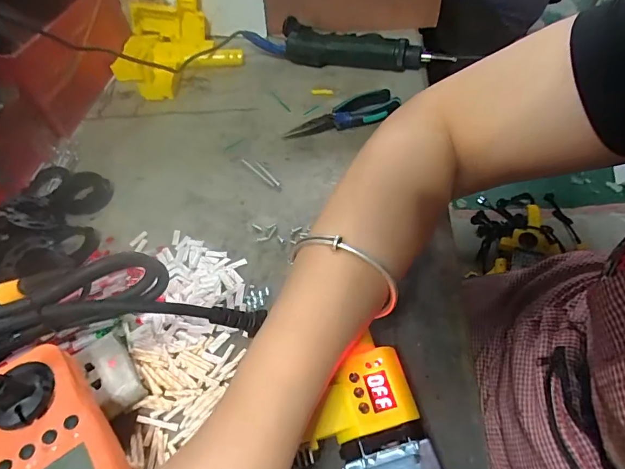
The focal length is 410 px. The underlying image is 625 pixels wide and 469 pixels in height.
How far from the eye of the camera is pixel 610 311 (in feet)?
0.848

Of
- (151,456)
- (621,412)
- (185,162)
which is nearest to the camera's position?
(621,412)

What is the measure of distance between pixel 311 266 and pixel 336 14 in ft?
2.423

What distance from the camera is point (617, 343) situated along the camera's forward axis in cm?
25.4

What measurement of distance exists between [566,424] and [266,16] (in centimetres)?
70.8

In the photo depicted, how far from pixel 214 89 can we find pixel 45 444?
50.5 cm

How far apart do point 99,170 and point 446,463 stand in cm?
48.4

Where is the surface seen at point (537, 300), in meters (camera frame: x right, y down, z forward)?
(0.258, 0.076, 0.470)

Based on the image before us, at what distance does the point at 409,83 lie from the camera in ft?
2.031

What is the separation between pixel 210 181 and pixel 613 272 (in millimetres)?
402

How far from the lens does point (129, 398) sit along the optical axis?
316 mm

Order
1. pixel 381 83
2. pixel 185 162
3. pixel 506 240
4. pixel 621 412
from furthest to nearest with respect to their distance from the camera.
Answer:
pixel 506 240, pixel 381 83, pixel 185 162, pixel 621 412

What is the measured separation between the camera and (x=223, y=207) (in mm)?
466

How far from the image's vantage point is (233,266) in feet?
1.332

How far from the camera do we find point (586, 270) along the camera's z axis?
0.462 metres

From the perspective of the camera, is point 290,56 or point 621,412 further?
point 290,56

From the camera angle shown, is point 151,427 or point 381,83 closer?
point 151,427

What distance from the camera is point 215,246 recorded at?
1.396 ft

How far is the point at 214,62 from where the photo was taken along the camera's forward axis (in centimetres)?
65.7

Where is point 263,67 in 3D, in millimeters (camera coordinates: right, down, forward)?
(-79, -266, 654)

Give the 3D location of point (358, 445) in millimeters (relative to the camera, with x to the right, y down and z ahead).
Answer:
(28, 131, 254)

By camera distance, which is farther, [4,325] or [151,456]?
[151,456]

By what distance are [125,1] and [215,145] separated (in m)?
0.336
